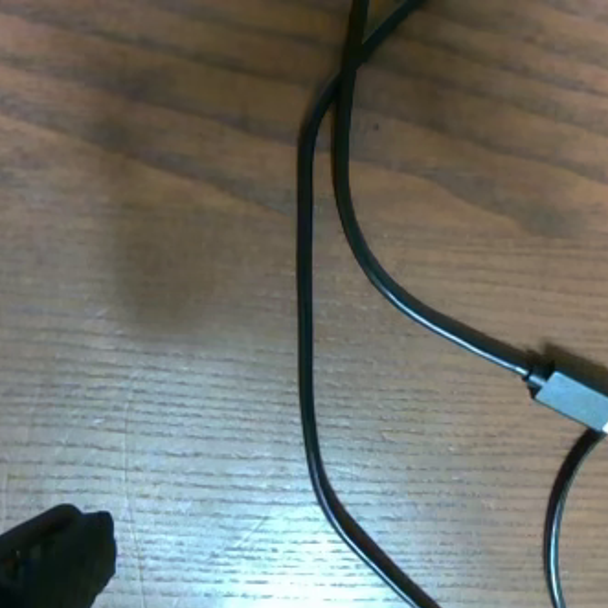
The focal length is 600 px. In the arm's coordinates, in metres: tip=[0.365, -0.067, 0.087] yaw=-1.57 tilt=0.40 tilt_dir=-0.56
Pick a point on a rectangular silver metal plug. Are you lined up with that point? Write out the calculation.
Rectangular silver metal plug: at (599, 408)
Where the gripper would land: (312, 404)
Offset right in the image ~ 0.094 m
Offset up in the image ~ -0.003 m
Image right, in the arm's axes = (cos(yaw), sin(yaw)) = (cos(-1.57), sin(-1.57)) = (0.001, -1.000)
Image up, in the arm's axes = (-sin(yaw), cos(yaw)) = (1.000, 0.001)
Move = offset right * image right + offset up * image up = 0.094 * (0.001, -1.000) + (-0.003) * (1.000, 0.001) = (-0.003, -0.094) m
Goal = tip + move = (0.365, -0.067) + (-0.003, -0.094) = (0.362, -0.161) m
Length of the move = sqrt((-0.003)**2 + (-0.094)**2) = 0.094 m
Lined up (within 0.02 m)? 0.094 >= 0.02, so no
